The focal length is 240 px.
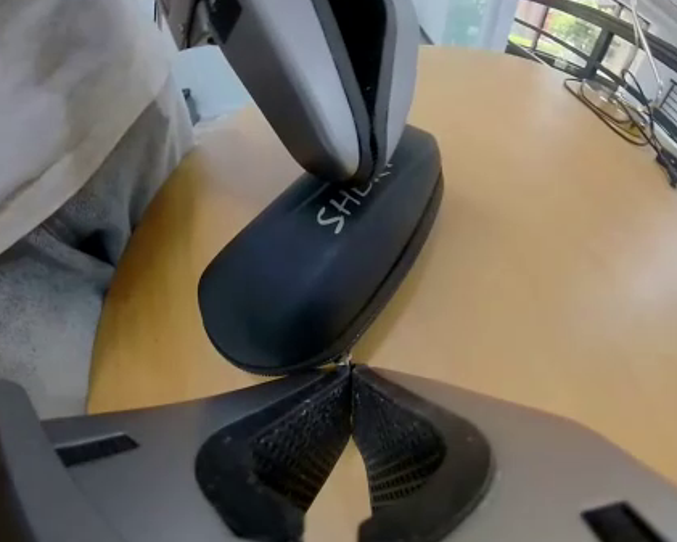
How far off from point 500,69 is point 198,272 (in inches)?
20.76

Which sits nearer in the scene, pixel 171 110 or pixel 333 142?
pixel 333 142

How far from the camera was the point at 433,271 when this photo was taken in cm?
13.8

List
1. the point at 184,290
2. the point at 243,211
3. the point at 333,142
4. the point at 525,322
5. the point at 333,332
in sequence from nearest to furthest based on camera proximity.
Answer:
1. the point at 333,142
2. the point at 333,332
3. the point at 525,322
4. the point at 184,290
5. the point at 243,211

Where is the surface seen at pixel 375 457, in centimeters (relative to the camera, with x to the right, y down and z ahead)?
(1.4, 7.4, 8.4)

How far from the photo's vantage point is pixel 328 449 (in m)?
0.087

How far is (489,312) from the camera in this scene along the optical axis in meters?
0.122

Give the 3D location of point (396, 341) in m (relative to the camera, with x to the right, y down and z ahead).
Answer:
(0.030, 0.037, 0.122)

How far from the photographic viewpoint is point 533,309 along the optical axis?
0.391 ft

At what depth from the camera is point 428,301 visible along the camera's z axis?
13.0 cm

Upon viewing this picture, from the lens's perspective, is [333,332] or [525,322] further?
[525,322]

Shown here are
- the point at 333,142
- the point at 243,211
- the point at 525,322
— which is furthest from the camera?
the point at 243,211

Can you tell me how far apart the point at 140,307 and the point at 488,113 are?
0.379m

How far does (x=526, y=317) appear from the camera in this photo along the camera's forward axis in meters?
0.118

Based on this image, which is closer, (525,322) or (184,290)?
(525,322)

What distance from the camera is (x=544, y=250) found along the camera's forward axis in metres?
0.135

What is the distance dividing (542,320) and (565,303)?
0.079ft

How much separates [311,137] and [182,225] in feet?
0.522

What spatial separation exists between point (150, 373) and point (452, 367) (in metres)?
0.173

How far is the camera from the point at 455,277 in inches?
5.28

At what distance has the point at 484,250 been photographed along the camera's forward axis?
0.460 feet

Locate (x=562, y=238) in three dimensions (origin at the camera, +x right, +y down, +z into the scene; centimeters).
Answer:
(16.3, -2.0, 13.7)

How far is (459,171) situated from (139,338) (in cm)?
26.6
